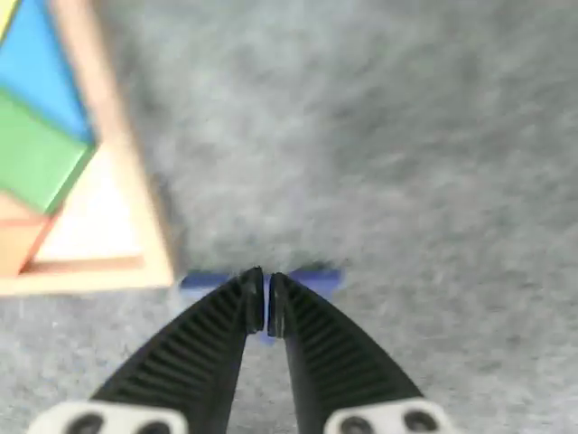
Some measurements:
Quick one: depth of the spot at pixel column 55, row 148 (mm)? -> 138 mm
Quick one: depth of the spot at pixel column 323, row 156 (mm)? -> 146 mm
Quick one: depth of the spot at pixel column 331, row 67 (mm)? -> 131 mm
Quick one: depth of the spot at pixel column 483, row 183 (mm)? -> 146 mm
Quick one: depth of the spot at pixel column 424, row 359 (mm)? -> 188 mm
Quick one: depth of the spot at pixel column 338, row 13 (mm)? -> 123 mm
